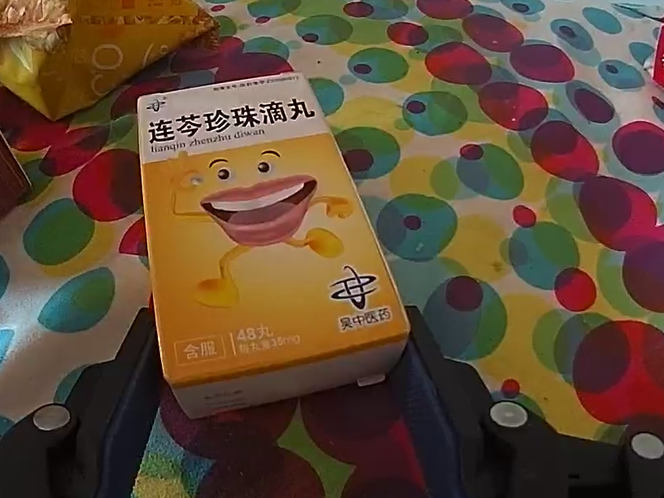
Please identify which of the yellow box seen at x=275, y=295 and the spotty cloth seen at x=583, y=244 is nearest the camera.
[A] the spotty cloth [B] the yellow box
[B] the yellow box
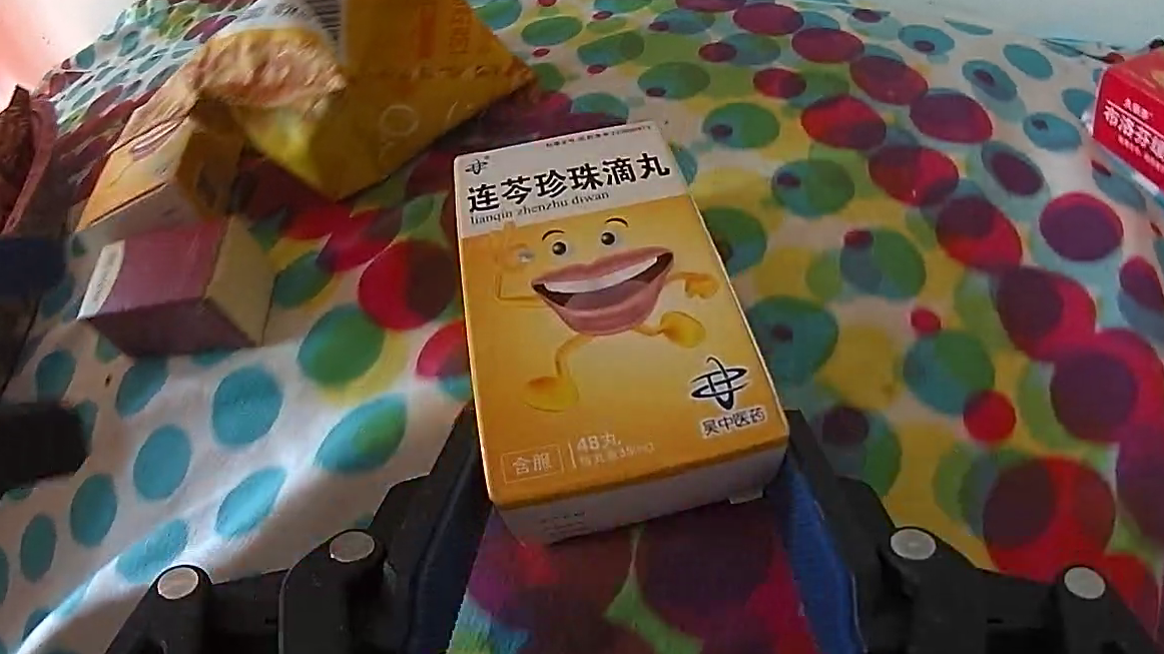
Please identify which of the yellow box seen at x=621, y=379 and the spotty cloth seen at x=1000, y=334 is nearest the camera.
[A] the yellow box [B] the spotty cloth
[A] the yellow box
